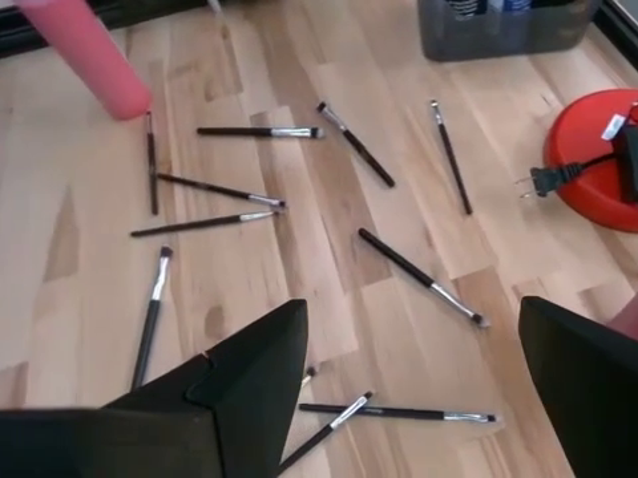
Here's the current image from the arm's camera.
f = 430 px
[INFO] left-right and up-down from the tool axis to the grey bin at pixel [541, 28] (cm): 15.7 to the right and 10.5 up
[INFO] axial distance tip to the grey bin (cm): 40.3
